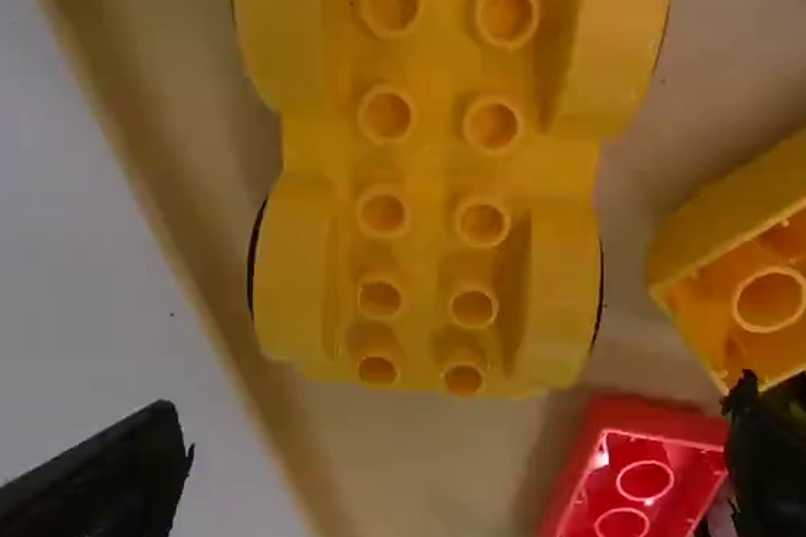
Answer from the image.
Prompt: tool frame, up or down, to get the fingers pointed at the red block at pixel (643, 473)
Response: Down.

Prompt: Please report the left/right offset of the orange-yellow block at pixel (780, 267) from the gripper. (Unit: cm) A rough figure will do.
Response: 5 cm to the right.

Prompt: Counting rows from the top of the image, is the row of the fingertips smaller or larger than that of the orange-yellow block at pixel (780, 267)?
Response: Larger.

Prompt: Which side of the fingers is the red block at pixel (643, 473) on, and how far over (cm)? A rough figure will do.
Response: 4 cm to the right.

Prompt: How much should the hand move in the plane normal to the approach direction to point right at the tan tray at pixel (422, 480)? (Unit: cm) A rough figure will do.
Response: 1 cm to the left, then 6 cm down.

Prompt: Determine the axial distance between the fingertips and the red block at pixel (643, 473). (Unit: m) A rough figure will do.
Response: About 0.02 m.

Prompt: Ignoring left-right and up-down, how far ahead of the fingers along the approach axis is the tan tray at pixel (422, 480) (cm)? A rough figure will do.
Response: About 4 cm.

